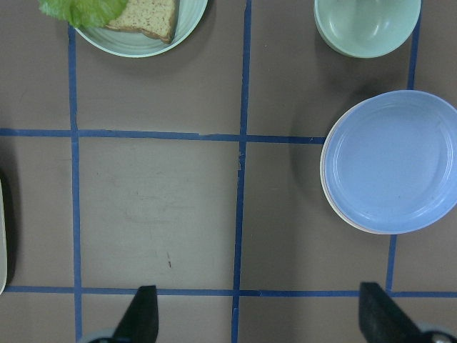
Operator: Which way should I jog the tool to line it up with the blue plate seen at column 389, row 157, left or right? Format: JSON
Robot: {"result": "right"}
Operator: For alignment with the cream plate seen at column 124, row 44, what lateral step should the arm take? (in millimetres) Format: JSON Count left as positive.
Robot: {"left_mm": 160}
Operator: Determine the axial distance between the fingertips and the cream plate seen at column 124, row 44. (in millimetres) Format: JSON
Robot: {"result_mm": 316}
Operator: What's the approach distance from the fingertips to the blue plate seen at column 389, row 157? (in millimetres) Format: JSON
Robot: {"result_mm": 338}
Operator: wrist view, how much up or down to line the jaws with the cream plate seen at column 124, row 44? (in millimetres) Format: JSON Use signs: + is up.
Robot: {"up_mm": 198}
